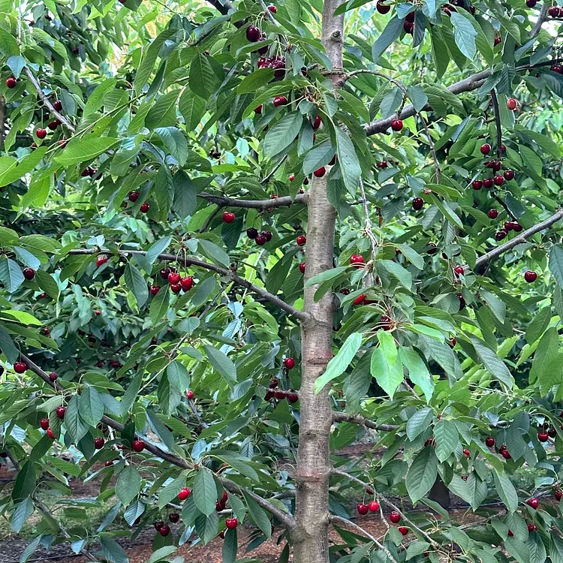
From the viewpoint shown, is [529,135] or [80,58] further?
[80,58]

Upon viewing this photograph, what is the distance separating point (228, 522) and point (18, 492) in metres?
0.62

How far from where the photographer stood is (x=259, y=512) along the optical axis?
1.74m

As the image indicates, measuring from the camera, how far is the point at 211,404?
310 cm

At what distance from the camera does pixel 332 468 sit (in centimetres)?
193

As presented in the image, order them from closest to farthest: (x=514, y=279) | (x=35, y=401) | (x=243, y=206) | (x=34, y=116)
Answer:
(x=35, y=401), (x=243, y=206), (x=34, y=116), (x=514, y=279)

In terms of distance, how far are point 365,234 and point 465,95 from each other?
3027mm

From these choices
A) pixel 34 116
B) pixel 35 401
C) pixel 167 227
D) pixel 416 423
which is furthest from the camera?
pixel 167 227

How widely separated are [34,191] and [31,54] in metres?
0.87

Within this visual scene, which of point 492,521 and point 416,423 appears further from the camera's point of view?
point 492,521

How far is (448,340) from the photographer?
1.48 metres

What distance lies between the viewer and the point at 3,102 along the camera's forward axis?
3.97 meters

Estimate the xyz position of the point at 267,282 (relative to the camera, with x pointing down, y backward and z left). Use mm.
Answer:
(4, -2262, 51)

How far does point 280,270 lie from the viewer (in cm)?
225

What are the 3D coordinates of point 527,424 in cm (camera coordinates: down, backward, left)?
(43, -189, -75)

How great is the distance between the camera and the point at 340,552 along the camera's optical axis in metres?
2.28

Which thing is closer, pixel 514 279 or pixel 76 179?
pixel 76 179

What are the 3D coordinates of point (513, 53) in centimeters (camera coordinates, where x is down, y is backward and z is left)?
(-66, -181, -68)

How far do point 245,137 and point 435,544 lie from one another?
2115 mm

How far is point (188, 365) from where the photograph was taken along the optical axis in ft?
7.98

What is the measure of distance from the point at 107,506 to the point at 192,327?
6108mm

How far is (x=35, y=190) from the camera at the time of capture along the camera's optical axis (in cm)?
153

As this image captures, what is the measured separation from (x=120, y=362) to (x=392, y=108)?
3.64m
